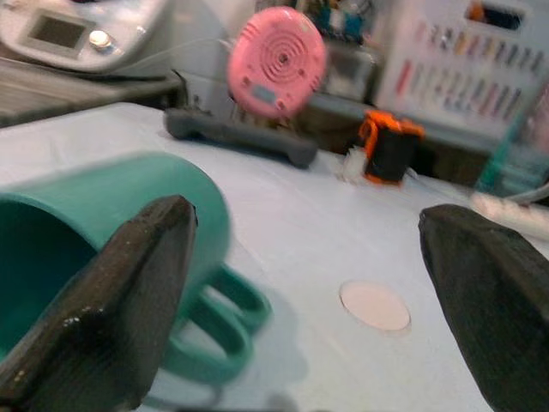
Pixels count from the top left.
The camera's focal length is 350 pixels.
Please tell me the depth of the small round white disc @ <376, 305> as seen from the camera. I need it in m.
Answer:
It's about 0.23m away.
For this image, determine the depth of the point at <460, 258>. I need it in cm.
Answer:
It's roughly 8cm from the lens.
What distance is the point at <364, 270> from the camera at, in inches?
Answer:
Roughly 11in.
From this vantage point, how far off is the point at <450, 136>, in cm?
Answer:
It's roughly 56cm from the lens.
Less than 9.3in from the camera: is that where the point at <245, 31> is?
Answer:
no
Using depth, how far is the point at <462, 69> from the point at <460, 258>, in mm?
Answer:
I get 545mm.
